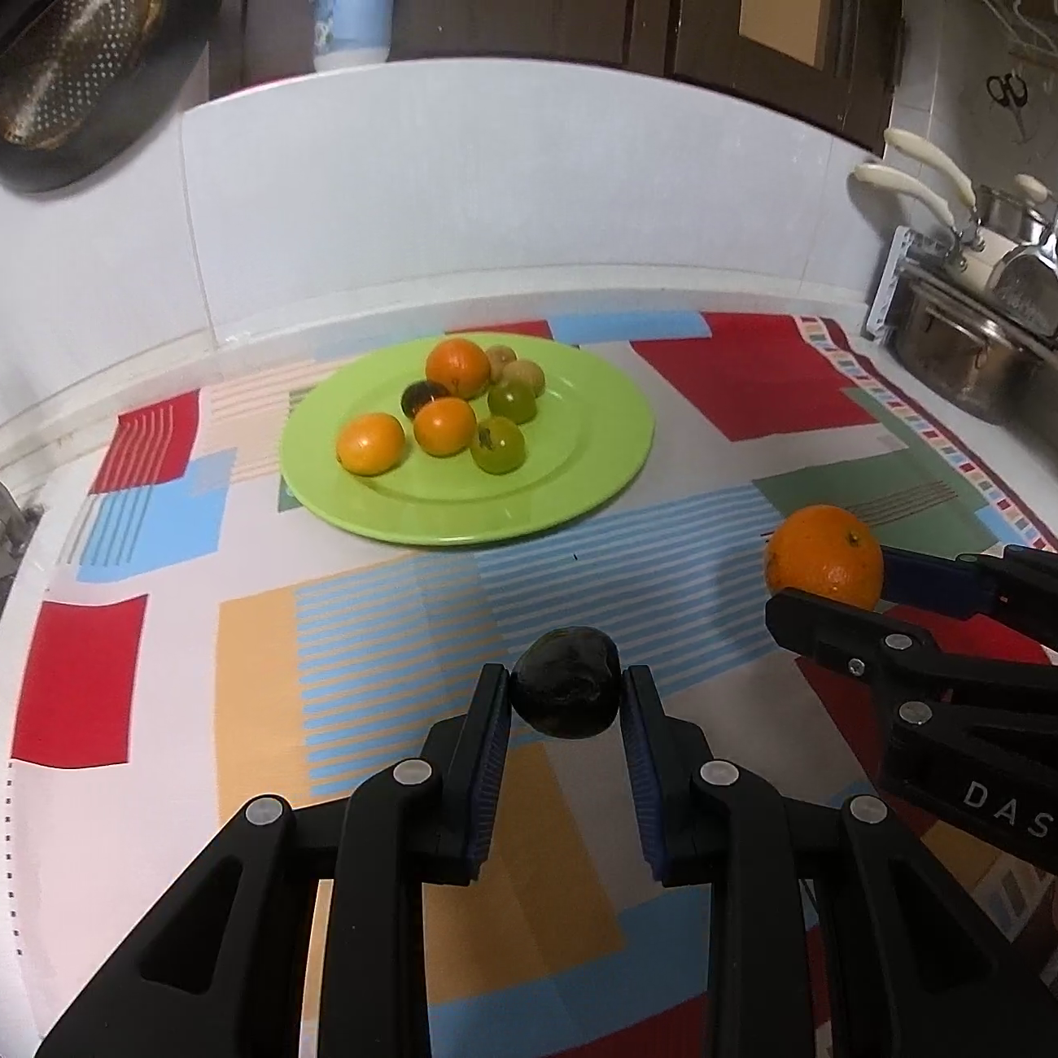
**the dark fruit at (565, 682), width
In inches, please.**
About 1.0in across.

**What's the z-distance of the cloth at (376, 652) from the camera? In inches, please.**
Close to 7.5in.

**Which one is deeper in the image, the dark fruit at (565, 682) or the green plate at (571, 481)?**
My answer is the green plate.

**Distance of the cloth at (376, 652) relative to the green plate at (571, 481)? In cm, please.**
roughly 12.5cm

